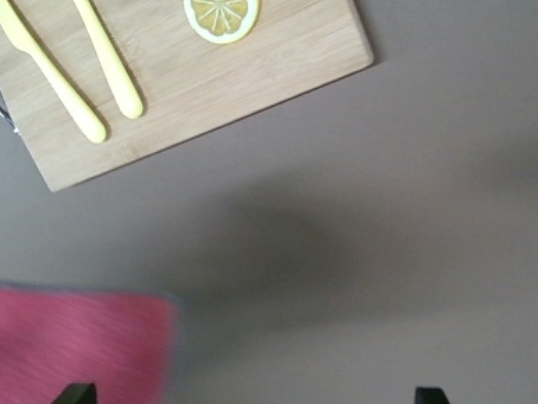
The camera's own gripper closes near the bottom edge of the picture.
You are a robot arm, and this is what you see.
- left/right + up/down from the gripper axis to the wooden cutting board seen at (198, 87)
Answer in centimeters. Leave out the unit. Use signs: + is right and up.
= -6.3, 11.9
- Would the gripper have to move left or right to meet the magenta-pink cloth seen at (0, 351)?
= left
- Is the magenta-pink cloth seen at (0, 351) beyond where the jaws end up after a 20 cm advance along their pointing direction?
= No.
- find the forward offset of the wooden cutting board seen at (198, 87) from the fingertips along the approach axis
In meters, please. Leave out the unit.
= 0.277
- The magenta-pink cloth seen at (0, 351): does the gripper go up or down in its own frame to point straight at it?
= down
